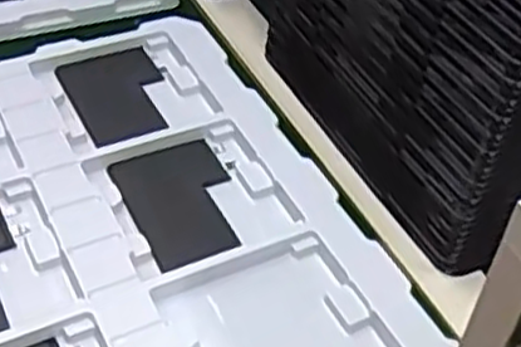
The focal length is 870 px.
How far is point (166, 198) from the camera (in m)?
0.492
